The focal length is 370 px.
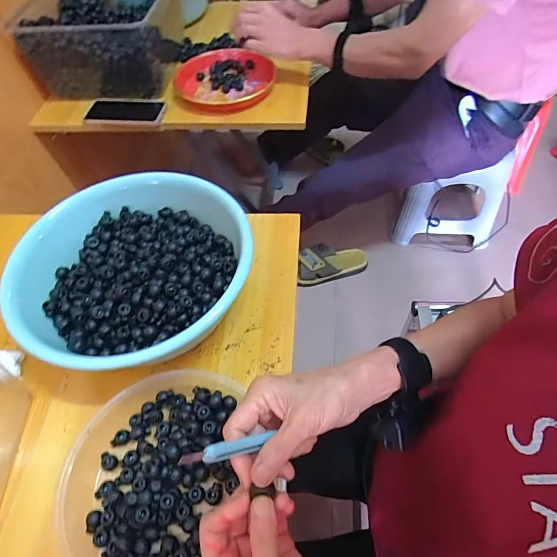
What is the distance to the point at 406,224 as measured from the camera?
1.132 meters

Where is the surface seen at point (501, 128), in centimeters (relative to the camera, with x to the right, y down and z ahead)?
(50.5, -33.2, 87.6)

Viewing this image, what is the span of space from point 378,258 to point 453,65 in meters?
0.510

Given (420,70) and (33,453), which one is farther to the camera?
(420,70)

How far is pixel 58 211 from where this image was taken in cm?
51.3

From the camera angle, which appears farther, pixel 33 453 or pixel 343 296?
pixel 343 296

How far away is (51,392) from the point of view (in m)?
0.459

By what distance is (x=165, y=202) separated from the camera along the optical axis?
1.870 ft

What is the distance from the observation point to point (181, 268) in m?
0.502

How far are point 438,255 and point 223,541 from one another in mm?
1086

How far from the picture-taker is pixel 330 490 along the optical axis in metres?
0.473

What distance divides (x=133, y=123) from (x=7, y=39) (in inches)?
10.73

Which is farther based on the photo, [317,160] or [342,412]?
[317,160]

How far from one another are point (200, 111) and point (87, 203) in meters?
0.360

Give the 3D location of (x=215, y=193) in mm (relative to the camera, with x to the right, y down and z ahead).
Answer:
(-85, -112, 526)

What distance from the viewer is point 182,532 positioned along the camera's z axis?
1.145 ft

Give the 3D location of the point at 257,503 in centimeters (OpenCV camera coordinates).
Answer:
(-1.4, 15.5, 23.9)

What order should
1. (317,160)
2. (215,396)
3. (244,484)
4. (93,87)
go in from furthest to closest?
(317,160)
(93,87)
(215,396)
(244,484)

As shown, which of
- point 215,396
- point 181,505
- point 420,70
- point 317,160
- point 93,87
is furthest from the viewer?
point 317,160

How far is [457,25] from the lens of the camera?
69.4cm

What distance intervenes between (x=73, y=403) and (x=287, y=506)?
33.3 cm

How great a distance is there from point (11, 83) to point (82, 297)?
581mm

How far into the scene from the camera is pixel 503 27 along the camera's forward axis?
0.717 m
